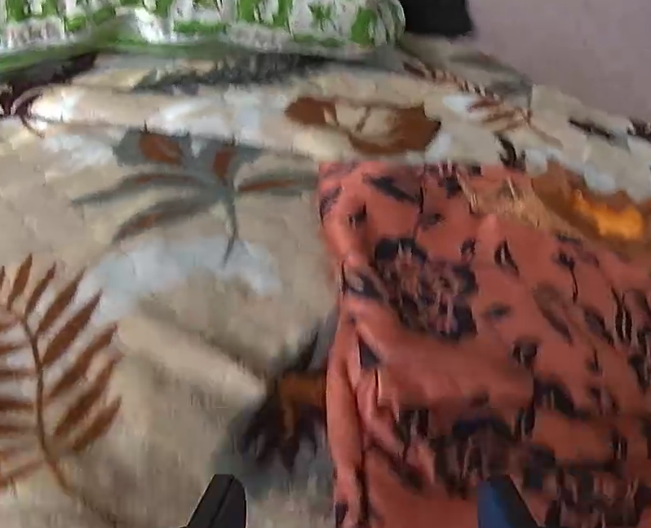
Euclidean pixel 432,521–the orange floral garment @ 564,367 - 12 cm
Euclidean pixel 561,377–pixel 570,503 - 7 cm
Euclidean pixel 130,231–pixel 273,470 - 16 cm
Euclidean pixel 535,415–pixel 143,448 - 18 cm
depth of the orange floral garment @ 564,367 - 25 cm
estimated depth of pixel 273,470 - 19 cm
